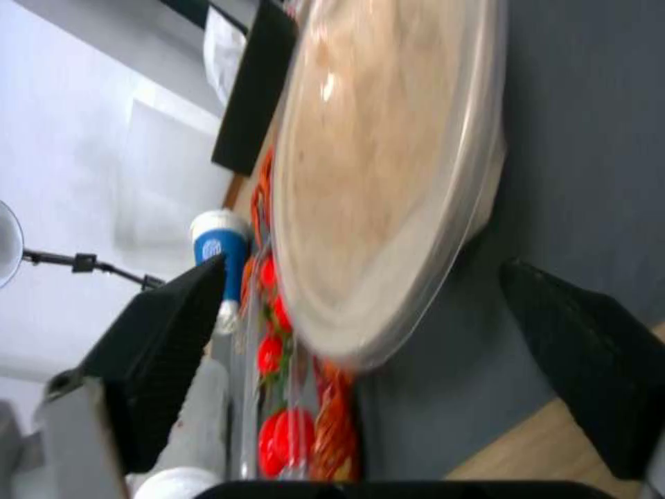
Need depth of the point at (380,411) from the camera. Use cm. 19 cm
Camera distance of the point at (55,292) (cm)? 90 cm
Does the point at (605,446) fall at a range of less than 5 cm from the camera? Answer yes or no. no
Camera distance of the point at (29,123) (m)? 0.66 m
